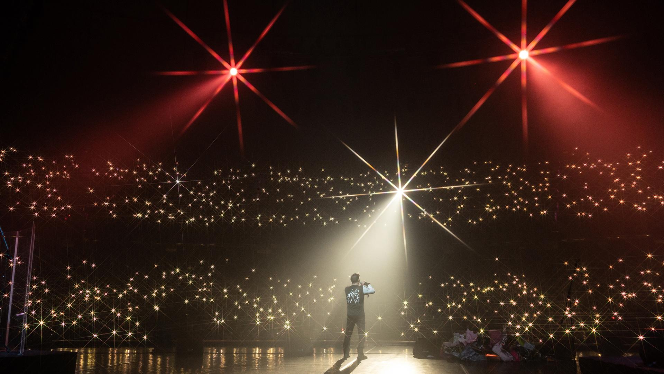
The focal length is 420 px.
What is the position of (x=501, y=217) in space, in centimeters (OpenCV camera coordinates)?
(325, 59, 805)

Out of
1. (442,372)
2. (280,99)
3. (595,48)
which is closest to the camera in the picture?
(442,372)

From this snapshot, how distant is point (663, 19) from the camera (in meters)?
6.05

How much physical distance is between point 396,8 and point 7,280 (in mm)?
6469

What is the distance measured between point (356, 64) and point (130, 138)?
4.35 meters

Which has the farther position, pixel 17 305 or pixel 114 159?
pixel 114 159

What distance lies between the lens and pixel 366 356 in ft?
20.4

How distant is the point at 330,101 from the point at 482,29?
116 inches

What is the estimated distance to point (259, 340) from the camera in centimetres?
781

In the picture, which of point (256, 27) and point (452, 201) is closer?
point (256, 27)

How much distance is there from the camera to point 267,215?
329 inches

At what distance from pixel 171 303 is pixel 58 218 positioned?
8.35 feet

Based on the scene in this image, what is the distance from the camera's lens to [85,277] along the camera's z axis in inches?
302

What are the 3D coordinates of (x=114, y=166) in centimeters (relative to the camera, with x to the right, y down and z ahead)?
(-402, -38, 777)

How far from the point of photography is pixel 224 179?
27.2ft

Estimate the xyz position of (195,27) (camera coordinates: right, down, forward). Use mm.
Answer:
(-2084, -2438, 6438)

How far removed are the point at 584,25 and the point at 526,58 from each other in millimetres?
964

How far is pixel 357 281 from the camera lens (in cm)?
634

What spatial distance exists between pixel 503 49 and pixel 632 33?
1807mm

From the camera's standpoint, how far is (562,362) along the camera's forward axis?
18.1 feet

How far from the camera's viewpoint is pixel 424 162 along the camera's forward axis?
8.20 meters

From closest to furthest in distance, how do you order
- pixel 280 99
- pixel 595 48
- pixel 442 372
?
pixel 442 372 → pixel 595 48 → pixel 280 99

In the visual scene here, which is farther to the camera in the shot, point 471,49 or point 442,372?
point 471,49
